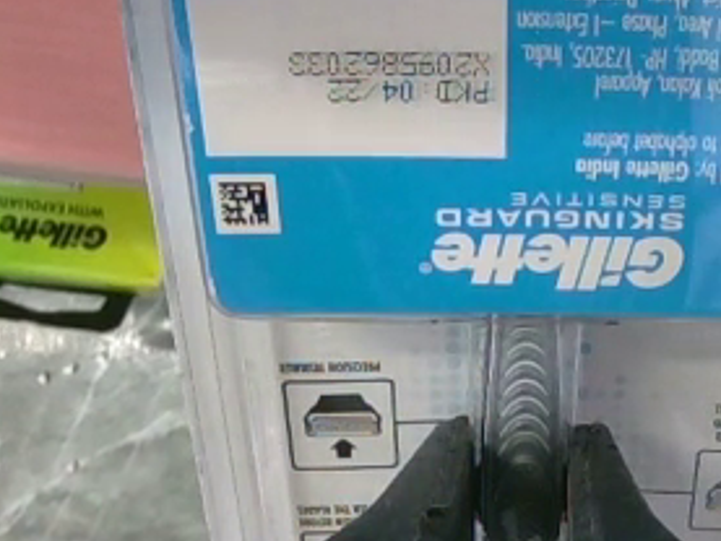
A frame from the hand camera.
Is the surface at <337, 3> at a shallower depth than the surface at <711, 430>?
Options: Yes | No
Yes
What is the distance between the surface at <279, 16> and the surface at <74, 365>, measured point to point?
Options: 50.7 cm | 32.7 cm
32.7 cm
In this picture, how far from the camera is the surface at <126, 243>?
Options: 32.8 cm | 18.9 cm | 10.9 cm
32.8 cm
how far apart the surface at <337, 3> and the surface at <711, 430>
Options: 8.0 cm | 5.1 cm
8.0 cm
Say the depth of the surface at <261, 165>.
Options: 22.2 cm | 42.2 cm | 11.6 cm | 6.1 cm
11.6 cm
Estimate depth: the surface at <279, 16>.
Options: 10.9 cm | 5.0 cm | 7.4 cm
10.9 cm
